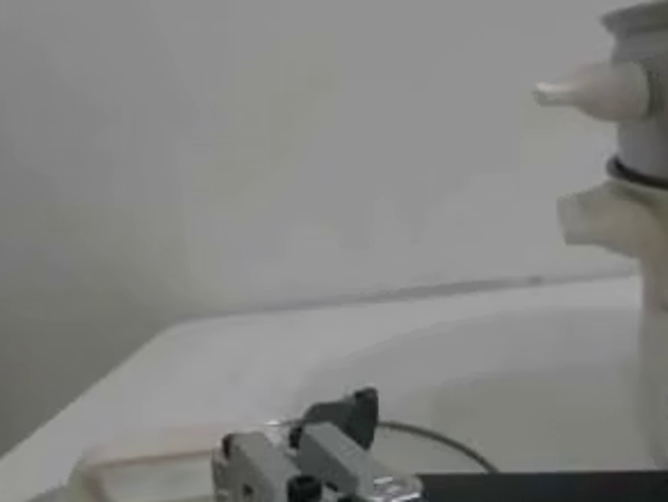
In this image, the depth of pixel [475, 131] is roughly 667 mm.
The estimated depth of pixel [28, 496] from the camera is 475 mm.
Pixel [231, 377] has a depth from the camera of 598 mm.
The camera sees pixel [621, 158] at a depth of 330 mm.
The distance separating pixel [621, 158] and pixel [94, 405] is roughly 438 mm.
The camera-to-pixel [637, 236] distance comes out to 304 mm.
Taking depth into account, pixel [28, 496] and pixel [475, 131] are 432 mm apart.
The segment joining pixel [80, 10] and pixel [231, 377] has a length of 362 mm.
